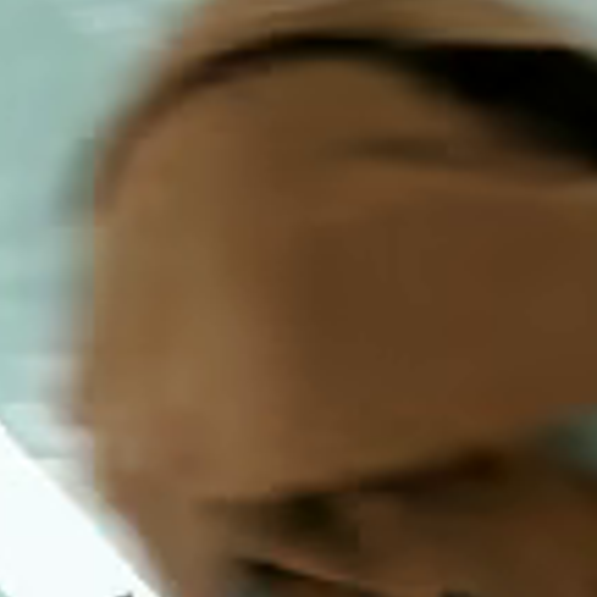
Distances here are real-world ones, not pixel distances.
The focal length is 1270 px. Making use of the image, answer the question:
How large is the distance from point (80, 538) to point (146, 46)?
185mm

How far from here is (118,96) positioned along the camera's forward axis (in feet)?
1.55

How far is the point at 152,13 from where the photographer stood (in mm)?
468

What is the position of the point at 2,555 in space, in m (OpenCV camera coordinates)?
(-0.117, 0.102, 0.495)

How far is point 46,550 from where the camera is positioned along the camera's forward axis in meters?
0.48

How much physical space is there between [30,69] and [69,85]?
2.2 cm

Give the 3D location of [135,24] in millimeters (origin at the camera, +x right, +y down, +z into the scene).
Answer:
(-60, -100, 472)

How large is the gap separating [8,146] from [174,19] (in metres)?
0.09

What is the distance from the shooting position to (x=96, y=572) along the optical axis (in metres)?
0.47

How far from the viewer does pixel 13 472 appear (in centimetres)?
49.4

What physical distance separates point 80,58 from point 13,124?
41 mm

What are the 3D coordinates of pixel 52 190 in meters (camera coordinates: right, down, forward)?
(-0.095, -0.041, 0.491)

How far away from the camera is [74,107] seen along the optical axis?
19.16 inches

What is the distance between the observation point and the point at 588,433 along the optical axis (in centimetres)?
36.5

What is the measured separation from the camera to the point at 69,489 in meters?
0.48

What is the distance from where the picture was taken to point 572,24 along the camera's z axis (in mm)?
377

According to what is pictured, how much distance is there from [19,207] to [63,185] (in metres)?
0.03
